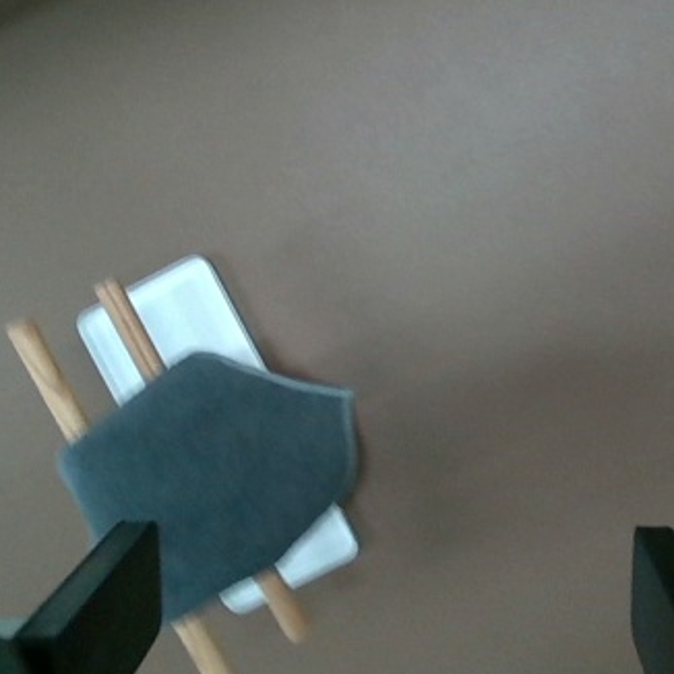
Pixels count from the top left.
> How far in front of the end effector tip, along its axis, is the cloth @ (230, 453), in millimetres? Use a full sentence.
Depth-wise, along the approach, the cloth @ (230, 453) lies in front of the fingers by 302 millimetres.
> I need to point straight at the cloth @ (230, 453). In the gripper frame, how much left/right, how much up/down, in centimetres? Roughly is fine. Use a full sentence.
The sideways and vertical offset from the gripper's axis to the cloth @ (230, 453) is 12 centimetres to the left and 9 centimetres down.
